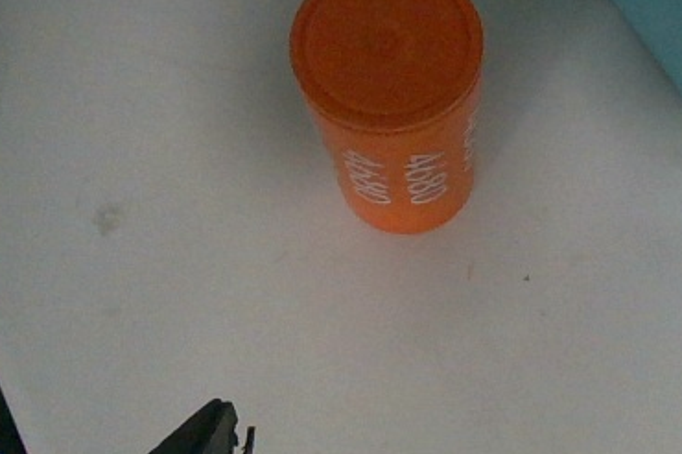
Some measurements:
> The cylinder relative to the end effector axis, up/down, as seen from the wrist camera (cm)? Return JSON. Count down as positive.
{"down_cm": -1.6}
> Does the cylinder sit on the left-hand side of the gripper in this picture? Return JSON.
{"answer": true}
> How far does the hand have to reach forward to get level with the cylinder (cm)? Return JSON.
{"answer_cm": 8.3}
